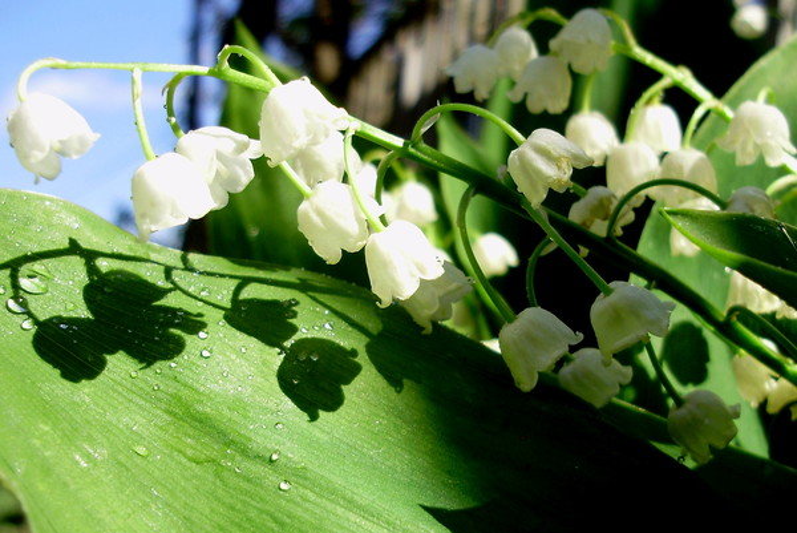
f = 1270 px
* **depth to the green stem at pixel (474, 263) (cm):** 12
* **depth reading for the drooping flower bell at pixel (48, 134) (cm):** 12
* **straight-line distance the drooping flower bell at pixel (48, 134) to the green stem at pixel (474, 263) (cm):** 4
